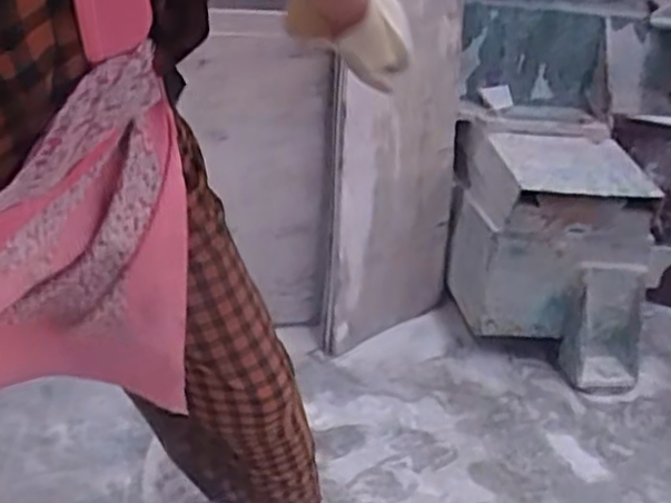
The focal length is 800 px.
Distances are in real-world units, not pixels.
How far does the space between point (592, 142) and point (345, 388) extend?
65.5 cm

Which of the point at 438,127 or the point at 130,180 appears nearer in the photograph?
the point at 130,180

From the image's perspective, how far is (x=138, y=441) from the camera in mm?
1189

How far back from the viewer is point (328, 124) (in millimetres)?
1319

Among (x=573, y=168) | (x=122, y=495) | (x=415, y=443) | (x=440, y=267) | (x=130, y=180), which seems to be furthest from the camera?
(x=440, y=267)

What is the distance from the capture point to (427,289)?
161.7 centimetres

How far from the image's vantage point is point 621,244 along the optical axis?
1401 mm

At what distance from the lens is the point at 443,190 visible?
5.095 feet

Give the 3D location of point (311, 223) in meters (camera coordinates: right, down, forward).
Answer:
(-0.044, -0.051, 1.423)

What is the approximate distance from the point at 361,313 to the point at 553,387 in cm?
37.4

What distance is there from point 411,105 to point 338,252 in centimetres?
29.0

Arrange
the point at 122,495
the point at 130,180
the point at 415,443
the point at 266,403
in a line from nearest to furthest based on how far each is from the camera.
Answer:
the point at 130,180
the point at 266,403
the point at 122,495
the point at 415,443

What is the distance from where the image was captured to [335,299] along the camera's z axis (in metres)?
1.437

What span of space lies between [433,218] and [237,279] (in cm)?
94.2

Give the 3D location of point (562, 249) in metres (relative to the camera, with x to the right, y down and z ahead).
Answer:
(0.398, -0.003, 1.396)

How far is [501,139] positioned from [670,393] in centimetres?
55.3

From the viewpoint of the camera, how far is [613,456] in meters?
1.292

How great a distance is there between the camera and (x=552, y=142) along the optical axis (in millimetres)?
1475

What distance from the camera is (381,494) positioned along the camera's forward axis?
1165 millimetres

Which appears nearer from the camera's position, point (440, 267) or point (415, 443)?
point (415, 443)

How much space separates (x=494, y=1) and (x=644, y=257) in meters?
0.552

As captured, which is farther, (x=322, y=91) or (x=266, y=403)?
(x=322, y=91)

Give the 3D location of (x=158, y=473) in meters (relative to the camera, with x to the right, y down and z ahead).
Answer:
(-0.250, 0.314, 1.145)
